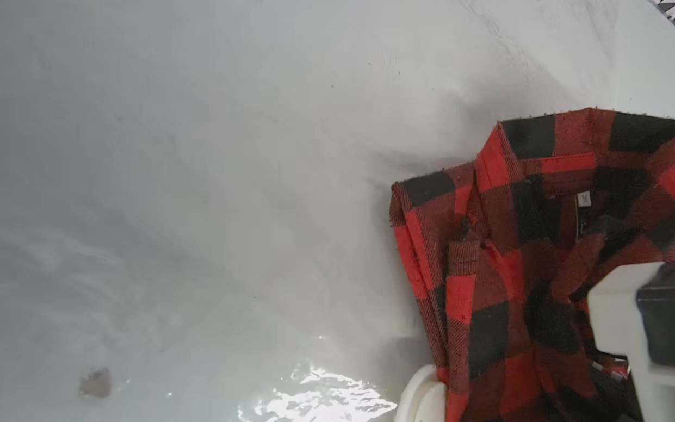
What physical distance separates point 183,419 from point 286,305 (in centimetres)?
6.3

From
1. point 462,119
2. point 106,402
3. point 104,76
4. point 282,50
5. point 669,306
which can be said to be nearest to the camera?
point 669,306

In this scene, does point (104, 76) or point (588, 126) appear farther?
point (588, 126)

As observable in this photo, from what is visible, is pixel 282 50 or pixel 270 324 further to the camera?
pixel 282 50

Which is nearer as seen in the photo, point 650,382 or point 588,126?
point 650,382

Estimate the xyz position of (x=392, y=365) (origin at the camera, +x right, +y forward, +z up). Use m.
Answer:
(0.033, 0.206, -0.087)

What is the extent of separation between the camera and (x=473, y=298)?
205 mm

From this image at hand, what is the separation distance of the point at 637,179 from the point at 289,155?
0.665ft

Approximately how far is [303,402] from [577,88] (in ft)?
1.27

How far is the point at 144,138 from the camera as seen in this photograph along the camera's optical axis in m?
0.18

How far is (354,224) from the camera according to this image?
0.21m

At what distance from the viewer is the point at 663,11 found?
1.564 ft

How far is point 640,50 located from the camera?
44.1 centimetres

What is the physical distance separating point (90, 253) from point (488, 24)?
0.31 metres

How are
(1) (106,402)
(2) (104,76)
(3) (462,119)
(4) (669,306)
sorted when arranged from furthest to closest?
(3) (462,119) → (2) (104,76) → (1) (106,402) → (4) (669,306)

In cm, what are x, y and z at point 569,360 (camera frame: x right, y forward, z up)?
(14.5, 20.0, -8.7)

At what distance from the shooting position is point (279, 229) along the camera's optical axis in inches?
7.69

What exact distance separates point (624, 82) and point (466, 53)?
278mm

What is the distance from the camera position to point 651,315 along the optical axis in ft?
0.36

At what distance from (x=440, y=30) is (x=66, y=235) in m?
0.26

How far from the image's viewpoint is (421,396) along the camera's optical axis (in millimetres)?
186

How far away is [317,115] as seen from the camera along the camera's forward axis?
8.68 inches

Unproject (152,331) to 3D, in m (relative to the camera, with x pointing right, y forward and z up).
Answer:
(-0.077, 0.163, -0.049)
